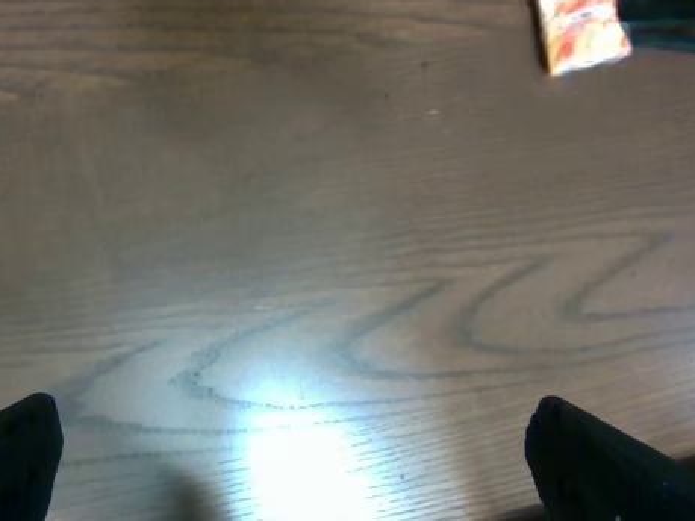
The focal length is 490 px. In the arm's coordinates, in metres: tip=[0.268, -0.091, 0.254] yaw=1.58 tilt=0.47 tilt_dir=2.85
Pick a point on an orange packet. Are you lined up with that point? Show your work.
Orange packet: at (585, 37)
Going straight down, the gripper lands at: (234, 292)
Error right in the image: about 0.263 m
Error up in the image: about 0.197 m
Image right, in the arm's axes = (cos(yaw), sin(yaw)) = (cos(1.58), sin(1.58)) = (-0.009, 1.000)
Image up, in the arm's axes = (-sin(yaw), cos(yaw)) = (-1.000, -0.009)
Move = error right * image right + error up * image up = 0.263 * (-0.009, 1.000) + 0.197 * (-1.000, -0.009) = (-0.199, 0.261) m
Goal = tip + move = (0.268, -0.091) + (-0.199, 0.261) = (0.069, 0.170) m
Distance to move = sqrt((-0.199)^2 + 0.261^2) = 0.328 m
Lined up (within 0.02 m)? 0.328 >= 0.02, so no
